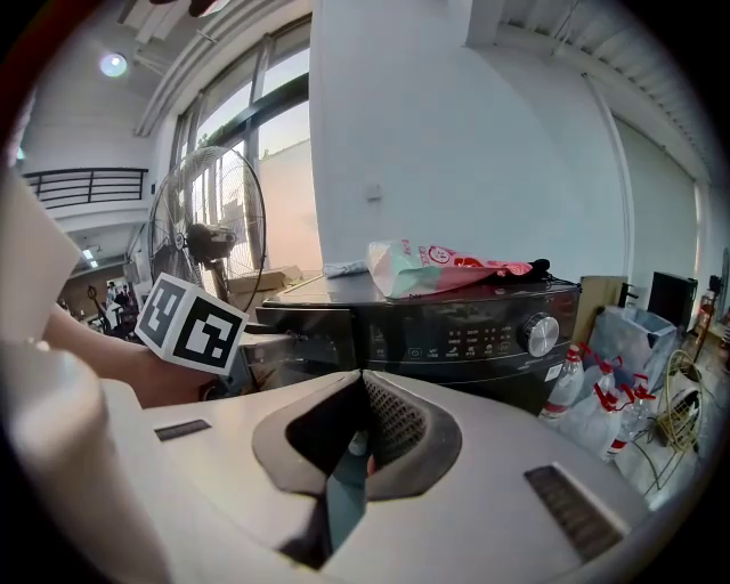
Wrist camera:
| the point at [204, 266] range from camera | 58.7 cm |
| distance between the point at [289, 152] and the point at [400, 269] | 186.7 cm |
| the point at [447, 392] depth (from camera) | 7.3 cm |
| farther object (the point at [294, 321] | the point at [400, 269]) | the point at [294, 321] |
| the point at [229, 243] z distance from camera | 62.2 cm |
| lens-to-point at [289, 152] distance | 131.5 cm |
